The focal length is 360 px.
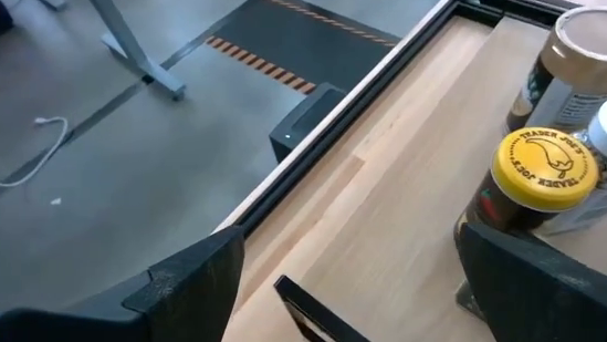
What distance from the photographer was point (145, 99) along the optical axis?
1.809 meters

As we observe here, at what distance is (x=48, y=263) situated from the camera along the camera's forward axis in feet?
4.531

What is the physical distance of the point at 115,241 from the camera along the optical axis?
1394 millimetres

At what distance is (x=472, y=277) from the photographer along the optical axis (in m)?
0.095

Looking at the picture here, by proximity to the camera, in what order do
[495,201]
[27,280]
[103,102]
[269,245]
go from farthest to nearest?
1. [103,102]
2. [27,280]
3. [269,245]
4. [495,201]

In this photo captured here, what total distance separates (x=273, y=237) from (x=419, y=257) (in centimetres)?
22.5

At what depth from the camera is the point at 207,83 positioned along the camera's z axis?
181.7cm

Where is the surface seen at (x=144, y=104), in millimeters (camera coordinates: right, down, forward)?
(-783, -327, 1790)

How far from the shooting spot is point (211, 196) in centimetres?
144.8

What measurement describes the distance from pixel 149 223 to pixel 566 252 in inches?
55.82

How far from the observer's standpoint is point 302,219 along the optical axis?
0.464 meters

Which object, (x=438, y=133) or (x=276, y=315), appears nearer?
(x=438, y=133)

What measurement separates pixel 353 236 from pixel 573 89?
0.619 feet

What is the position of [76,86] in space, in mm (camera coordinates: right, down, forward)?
(-1199, -445, 1929)

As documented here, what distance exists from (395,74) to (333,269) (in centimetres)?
40.7

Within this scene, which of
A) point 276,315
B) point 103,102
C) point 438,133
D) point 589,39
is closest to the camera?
point 589,39

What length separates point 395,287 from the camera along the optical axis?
0.853 ft

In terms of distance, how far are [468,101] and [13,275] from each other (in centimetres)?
168.9

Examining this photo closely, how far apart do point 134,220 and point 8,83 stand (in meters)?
1.310

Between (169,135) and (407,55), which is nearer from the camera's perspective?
(407,55)

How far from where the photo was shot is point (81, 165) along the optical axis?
5.333ft

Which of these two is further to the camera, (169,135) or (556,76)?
(169,135)

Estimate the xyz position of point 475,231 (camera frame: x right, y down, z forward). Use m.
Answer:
(0.047, 0.016, 0.095)
